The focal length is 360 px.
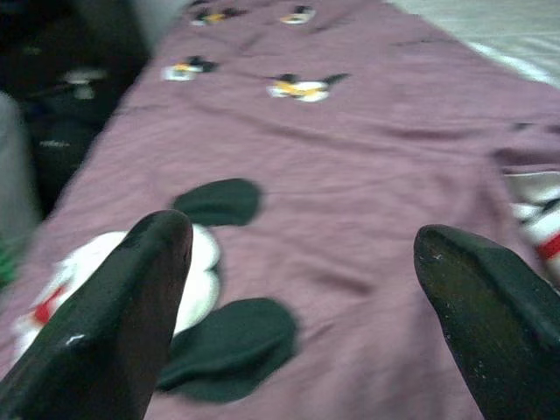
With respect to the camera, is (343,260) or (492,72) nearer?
(343,260)

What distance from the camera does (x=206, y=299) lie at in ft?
0.893

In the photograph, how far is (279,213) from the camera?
33.3cm

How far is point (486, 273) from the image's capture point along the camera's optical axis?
7.0 cm

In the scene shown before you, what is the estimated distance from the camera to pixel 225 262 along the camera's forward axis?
0.299 meters

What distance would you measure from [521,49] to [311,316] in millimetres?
582

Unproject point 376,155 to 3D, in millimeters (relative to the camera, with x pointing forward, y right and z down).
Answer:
(371, 98, -57)

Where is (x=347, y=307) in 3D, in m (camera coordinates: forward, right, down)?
(0.238, 0.043, 0.066)

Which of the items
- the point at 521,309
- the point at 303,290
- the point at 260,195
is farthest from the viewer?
the point at 260,195

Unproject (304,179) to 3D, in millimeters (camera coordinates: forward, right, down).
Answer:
(370, 22, -31)

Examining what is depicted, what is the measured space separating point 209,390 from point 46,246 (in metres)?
0.282

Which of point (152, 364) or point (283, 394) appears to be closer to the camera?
point (152, 364)

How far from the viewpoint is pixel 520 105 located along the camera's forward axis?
1.192 feet

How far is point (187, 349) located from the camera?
23.7 cm

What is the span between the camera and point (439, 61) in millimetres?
523

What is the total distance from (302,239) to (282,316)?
75mm

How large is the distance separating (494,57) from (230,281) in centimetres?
55.2

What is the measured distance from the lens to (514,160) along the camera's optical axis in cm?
28.9

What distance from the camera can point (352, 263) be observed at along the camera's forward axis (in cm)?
26.6

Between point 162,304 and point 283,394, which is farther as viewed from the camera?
point 283,394

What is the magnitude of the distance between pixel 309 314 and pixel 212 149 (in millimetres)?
291

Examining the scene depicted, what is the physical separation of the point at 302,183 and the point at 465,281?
0.291m

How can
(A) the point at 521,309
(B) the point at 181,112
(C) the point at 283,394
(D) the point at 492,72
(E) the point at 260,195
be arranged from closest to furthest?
1. (A) the point at 521,309
2. (C) the point at 283,394
3. (E) the point at 260,195
4. (D) the point at 492,72
5. (B) the point at 181,112
